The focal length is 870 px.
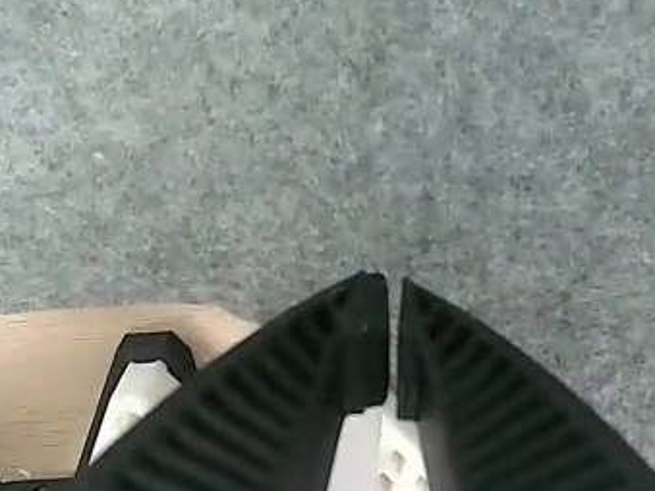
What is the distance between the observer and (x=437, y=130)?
0.20 metres

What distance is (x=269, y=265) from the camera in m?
0.22

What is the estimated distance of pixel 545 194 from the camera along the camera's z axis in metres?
0.20

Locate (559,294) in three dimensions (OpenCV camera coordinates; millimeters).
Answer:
(57, 13, 214)

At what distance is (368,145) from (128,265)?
71 mm

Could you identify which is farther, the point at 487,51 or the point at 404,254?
the point at 404,254

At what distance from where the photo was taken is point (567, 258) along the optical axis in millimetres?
208

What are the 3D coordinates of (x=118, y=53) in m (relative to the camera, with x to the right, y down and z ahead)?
(-0.046, -0.043, 0.201)

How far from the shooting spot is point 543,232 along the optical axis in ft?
0.68

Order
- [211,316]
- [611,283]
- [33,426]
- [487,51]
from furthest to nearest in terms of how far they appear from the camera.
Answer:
1. [33,426]
2. [211,316]
3. [611,283]
4. [487,51]

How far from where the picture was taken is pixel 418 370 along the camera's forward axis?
12.0 cm

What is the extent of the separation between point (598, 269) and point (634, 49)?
57mm

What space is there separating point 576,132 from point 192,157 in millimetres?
90

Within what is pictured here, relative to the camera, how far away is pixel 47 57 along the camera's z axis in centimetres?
20.5

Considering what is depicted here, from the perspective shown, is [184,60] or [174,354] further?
[174,354]

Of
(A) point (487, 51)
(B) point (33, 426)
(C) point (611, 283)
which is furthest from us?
(B) point (33, 426)

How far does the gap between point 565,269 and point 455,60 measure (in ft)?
0.20

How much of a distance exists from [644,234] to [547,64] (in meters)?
0.05

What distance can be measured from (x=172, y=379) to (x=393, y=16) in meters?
0.12

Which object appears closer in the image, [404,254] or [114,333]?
[404,254]

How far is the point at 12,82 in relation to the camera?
0.21 m

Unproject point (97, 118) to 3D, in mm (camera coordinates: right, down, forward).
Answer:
(-53, -30, 210)

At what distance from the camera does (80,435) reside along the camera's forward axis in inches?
10.68
